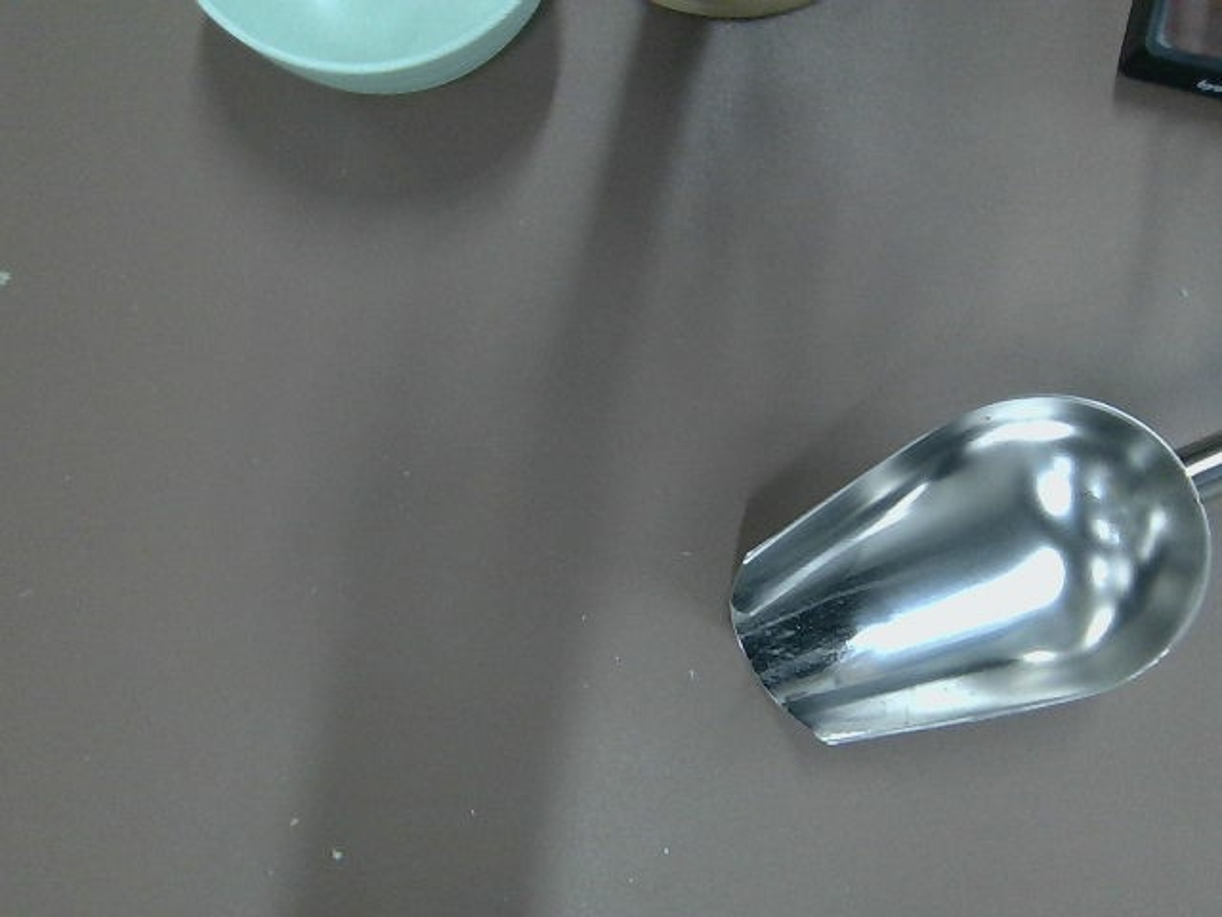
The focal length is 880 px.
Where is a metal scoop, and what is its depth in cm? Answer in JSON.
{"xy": [972, 574], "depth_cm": 30.0}
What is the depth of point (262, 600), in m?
0.32
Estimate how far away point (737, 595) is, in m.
0.31
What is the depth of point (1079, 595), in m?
0.29
